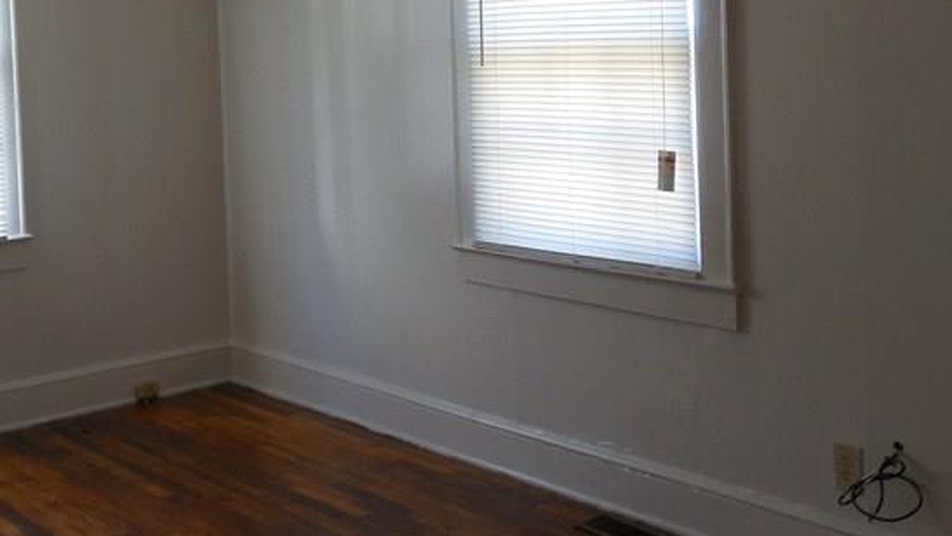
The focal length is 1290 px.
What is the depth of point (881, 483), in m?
3.117
